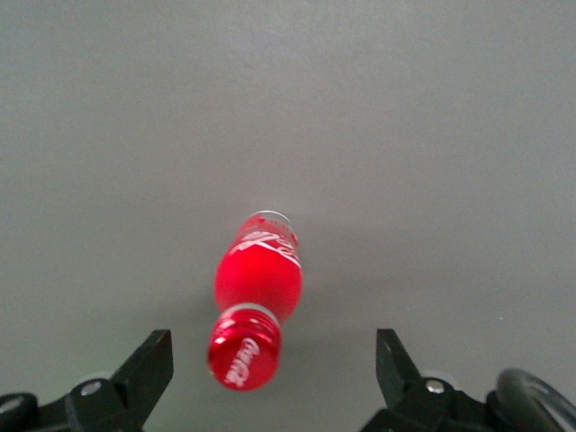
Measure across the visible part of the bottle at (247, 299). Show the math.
True size: about 4.1 cm
Edge pixels: (215, 297), (296, 304)
Size in the image = sqrt((296 - 215)^2 + (304 - 297)^2) = 81 px
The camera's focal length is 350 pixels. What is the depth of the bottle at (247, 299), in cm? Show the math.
Distance from the camera = focal length * true size / size in the image = 350 * 4.1 / 81 = 17.7 cm
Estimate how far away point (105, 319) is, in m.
0.318
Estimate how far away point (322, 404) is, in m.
0.344
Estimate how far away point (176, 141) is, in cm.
29.3
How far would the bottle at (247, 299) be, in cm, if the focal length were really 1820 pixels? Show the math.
Distance from the camera = focal length * true size / size in the image = 1820 * 4.1 / 81 = 92.1 cm
